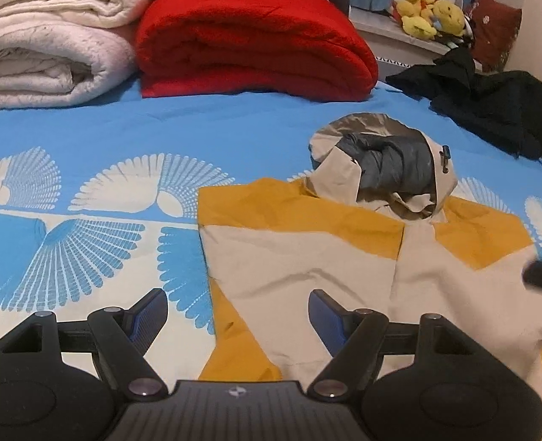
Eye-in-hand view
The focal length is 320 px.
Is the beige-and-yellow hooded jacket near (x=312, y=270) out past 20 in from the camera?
No
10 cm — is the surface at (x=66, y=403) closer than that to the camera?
Yes
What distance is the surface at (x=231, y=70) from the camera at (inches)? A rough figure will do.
~26 in
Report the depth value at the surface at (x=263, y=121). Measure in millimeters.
~636 mm
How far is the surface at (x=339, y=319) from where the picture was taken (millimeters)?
~104 mm
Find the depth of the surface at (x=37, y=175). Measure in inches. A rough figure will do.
~17 in
